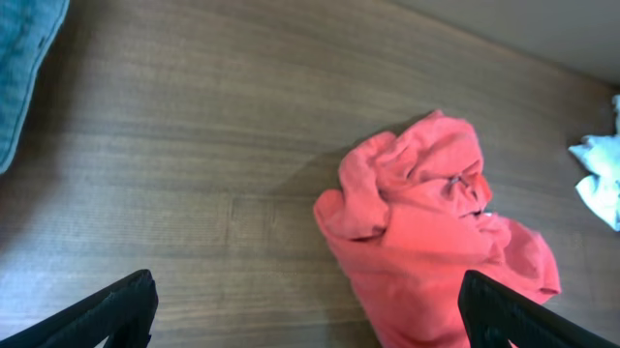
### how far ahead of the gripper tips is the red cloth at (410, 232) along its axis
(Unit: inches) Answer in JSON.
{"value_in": 5}

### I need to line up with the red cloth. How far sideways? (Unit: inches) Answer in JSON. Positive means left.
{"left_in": -3}

